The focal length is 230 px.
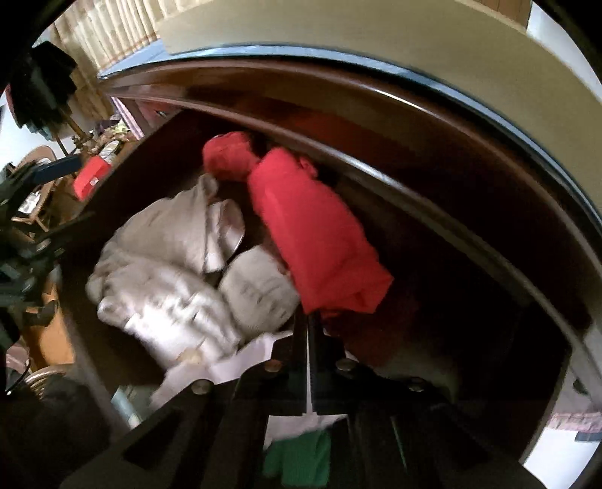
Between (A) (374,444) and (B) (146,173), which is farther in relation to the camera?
(B) (146,173)

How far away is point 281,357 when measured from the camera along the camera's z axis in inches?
3.43

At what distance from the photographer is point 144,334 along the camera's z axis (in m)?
0.13

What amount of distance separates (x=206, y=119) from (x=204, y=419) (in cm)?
25.8

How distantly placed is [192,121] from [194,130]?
0.01 meters

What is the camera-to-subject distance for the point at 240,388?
0.07 m

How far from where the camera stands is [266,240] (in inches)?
6.92

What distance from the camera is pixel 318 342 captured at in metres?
0.10

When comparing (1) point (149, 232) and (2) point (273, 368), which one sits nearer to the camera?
(2) point (273, 368)

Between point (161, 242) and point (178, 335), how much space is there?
68 mm

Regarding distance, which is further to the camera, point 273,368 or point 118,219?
point 118,219

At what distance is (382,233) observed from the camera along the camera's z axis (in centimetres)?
17.0

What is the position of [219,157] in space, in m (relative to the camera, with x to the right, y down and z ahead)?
(-0.076, -0.093, 0.190)

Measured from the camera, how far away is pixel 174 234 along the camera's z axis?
14.9cm

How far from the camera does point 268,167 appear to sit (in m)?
0.16

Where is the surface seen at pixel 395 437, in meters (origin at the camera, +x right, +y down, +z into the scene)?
(0.026, 0.050, 0.047)

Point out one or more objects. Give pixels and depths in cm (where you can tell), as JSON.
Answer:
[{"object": "rolled red garment", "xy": [320, 233], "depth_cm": 13.4}, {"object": "pink-white garment", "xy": [256, 354]}]

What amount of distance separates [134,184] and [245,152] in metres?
0.12
